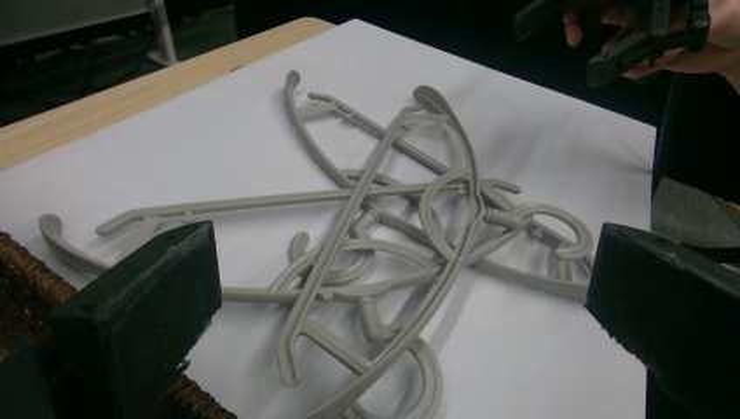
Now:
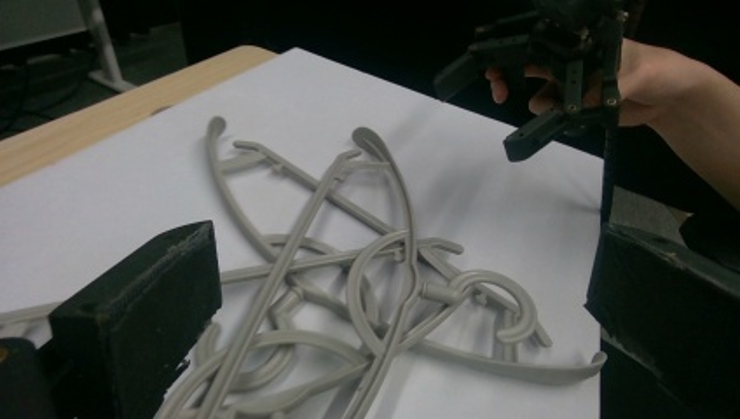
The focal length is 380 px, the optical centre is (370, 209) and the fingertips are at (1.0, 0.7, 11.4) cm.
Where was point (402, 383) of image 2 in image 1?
[467, 293]
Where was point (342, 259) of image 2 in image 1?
[412, 189]
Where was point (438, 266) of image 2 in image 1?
[499, 201]
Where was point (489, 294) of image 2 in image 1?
[544, 229]
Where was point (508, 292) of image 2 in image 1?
[565, 223]
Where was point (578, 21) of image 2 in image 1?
out of view
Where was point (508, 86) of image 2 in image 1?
[583, 30]
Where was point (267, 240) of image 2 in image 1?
[344, 172]
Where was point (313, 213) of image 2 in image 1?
[382, 155]
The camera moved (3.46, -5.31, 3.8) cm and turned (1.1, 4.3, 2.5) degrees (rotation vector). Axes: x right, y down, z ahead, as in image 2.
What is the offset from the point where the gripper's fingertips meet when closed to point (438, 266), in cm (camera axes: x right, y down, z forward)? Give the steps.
In image 1: (499, 201)
Lens distortion: small
With the camera's turn undone = (499, 201) rotated by (-1.1, -4.3, -2.5) degrees = (468, 204)
Parallax in y = 204 - 266 = -62 px
Pixels from centre = 204 - 209 = -5 px
Depth = (focal length * move down - pixels from centre * move ahead) / parallax = (380 * (-5.31) - (-5) * 3.8) / (-62) = (-2017.8 - (-19)) / (-62) = -1998.8 / (-62) = 32.2 cm
Right of the camera = (x - centre x) * depth / focal length = (438 - 370) * 32.2 / 380 = 5.8 cm
Down from the camera = (y - centre y) * depth / focal length = (266 - 209) * 32.2 / 380 = 4.8 cm
Offset = (right, down, depth) - fingertips = (5.8, 4.8, 32.2) - (1.0, 0.7, 11.4) = (4.8, 4.1, 20.8) cm
Is that point where the fingertips would close? no
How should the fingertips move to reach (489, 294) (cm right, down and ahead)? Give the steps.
In image 1: (544, 229)
Lens distortion: small
With the camera's turn undone = (544, 229) rotated by (-1.1, -4.3, -2.5) degrees = (512, 229)
Parallax in y = 229 - 294 = -65 px
Pixels from centre = 229 - 209 = 20 px
Depth = (focal length * move down - pixels from centre * move ahead) / parallax = (380 * (-5.31) - 20 * 3.8) / (-65) = (-2017.8 - 76) / (-65) = -2093.8 / (-65) = 32.2 cm
Right of the camera = (x - centre x) * depth / focal length = (489 - 370) * 32.2 / 380 = 10.1 cm
Down from the camera = (y - centre y) * depth / focal length = (294 - 209) * 32.2 / 380 = 7.2 cm
Offset = (right, down, depth) - fingertips = (10.1, 7.2, 32.2) - (1.0, 0.7, 11.4) = (9.1, 6.5, 20.8) cm
Is that point where the fingertips would close? no
